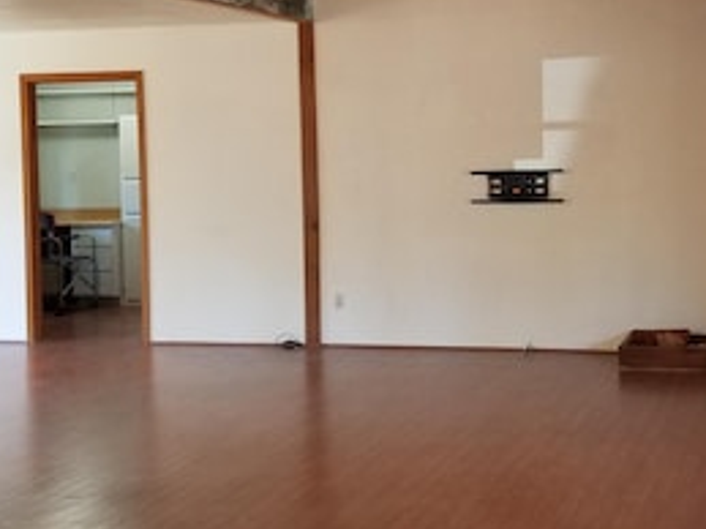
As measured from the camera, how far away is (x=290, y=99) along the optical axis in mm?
8217

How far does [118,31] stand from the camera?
8426 mm

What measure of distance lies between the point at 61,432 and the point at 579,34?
13.5 ft

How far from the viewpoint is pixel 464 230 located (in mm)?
7971

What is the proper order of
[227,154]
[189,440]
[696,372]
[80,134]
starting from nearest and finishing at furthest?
1. [189,440]
2. [696,372]
3. [227,154]
4. [80,134]

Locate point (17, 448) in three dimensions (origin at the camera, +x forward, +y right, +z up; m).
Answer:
(5.83, -1.62, -0.88)

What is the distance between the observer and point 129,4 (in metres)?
6.80

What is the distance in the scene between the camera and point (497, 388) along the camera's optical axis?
682 centimetres

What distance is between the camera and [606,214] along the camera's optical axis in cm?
765

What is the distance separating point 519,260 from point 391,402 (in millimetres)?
1797

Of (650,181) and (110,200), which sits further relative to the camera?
(110,200)

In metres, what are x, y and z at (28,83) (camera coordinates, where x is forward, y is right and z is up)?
(8.72, -2.43, 1.37)

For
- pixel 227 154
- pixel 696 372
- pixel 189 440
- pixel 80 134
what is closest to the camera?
pixel 189 440

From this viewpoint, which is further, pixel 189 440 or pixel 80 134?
pixel 80 134

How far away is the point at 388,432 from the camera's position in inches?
231

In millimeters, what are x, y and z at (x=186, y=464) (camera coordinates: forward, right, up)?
(5385, -744, -894)

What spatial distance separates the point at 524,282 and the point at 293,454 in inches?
114

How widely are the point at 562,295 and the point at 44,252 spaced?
5.18m

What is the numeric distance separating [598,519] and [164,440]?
2.35m

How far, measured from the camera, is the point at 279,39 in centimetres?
817

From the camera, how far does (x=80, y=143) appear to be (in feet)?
38.2

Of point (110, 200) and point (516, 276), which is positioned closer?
point (516, 276)

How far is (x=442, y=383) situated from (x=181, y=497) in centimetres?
248
